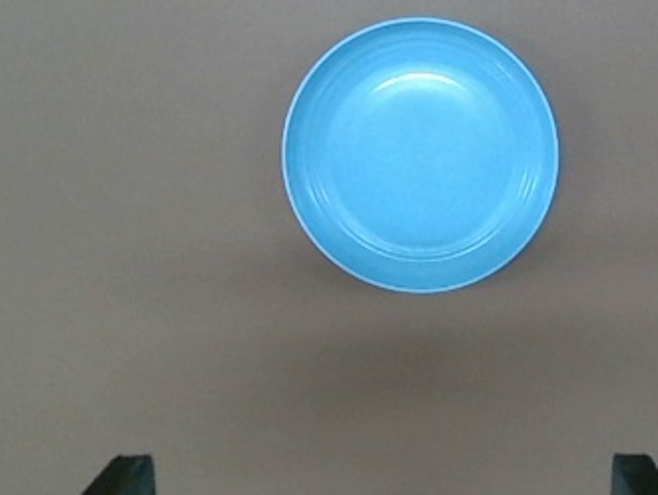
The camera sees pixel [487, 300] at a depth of 58.5cm.
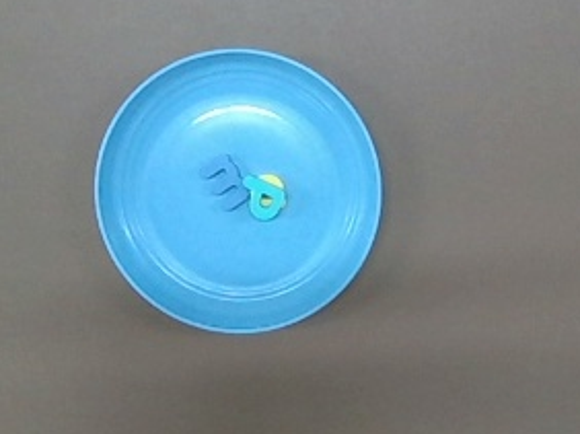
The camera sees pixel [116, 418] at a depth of 59.7cm.
